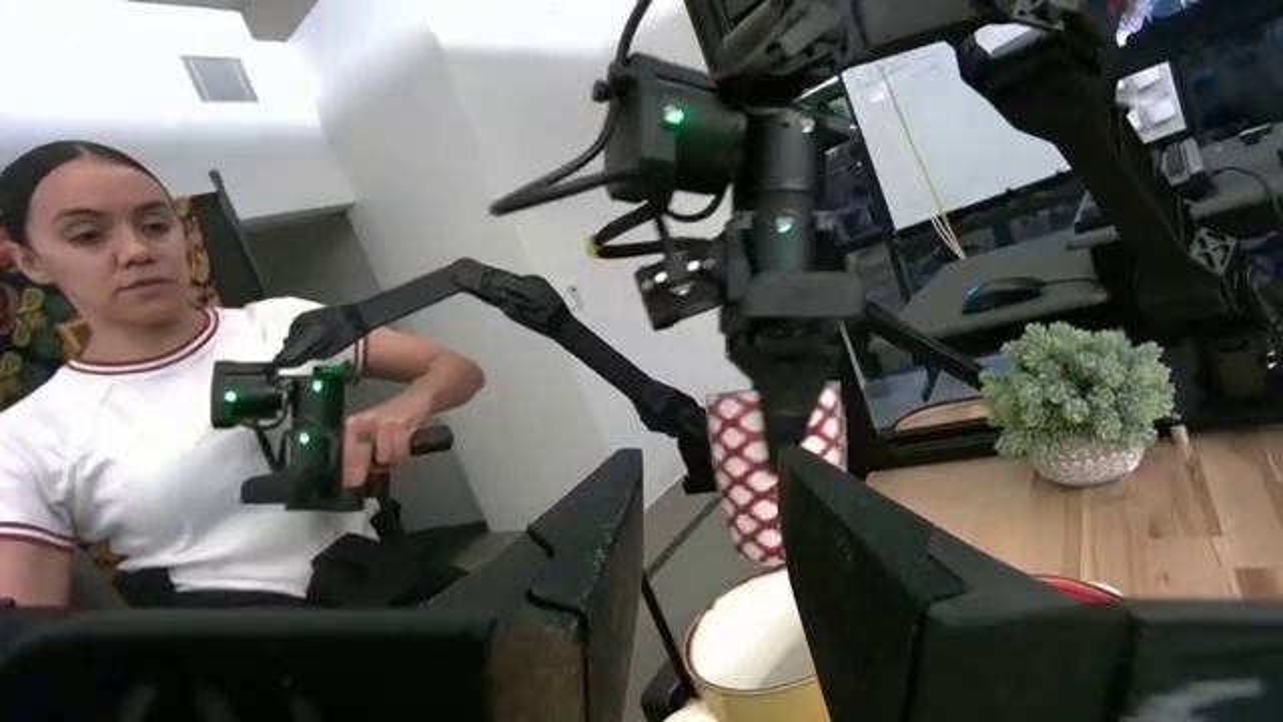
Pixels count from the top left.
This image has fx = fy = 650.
teleop here, will the plant fit between the pads at 4.2 cm open? Nope
How far apart are the plant at (x=1085, y=390) and the white shirt at (x=123, y=472) in real space, point to point? 94.1 cm
the white shirt or the plant nearer to camera The plant
